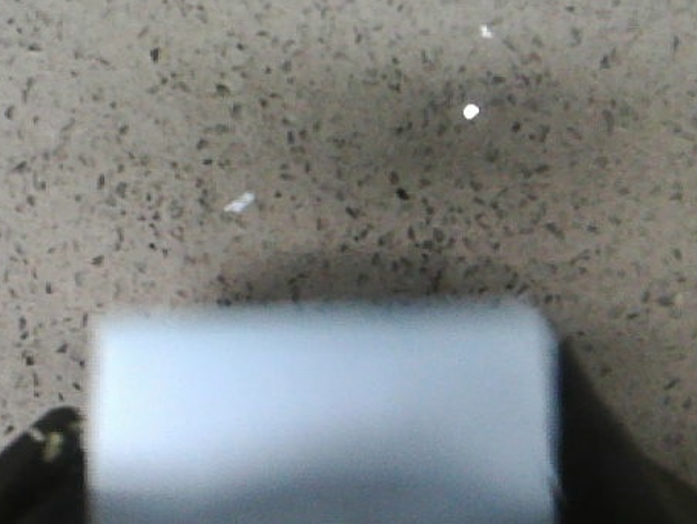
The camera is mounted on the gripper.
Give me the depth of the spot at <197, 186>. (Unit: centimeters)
15.7
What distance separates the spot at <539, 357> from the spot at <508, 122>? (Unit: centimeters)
7.8
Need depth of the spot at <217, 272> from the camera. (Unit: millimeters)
156
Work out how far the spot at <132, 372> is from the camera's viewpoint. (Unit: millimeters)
95
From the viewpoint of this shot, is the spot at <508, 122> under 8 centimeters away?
No.
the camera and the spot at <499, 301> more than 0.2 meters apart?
No.
